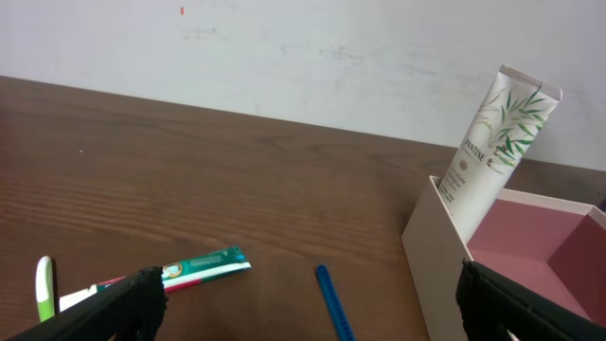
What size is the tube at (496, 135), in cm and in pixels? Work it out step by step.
Actual span ≈ 12.6 cm
Endpoints: (448, 210), (533, 78)
Apparent span = √((533 - 448)² + (210 - 78)²) = 157 px
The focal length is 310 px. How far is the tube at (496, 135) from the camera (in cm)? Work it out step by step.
Depth = focal length · actual span / apparent span = 310 · 12.6 / 157 = 24.9 cm
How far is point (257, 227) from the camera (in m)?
0.34
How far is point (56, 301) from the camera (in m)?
0.24
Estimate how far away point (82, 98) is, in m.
0.54
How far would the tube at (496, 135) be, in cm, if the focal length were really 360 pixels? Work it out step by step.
Depth = focal length · actual span / apparent span = 360 · 12.6 / 157 = 28.9 cm
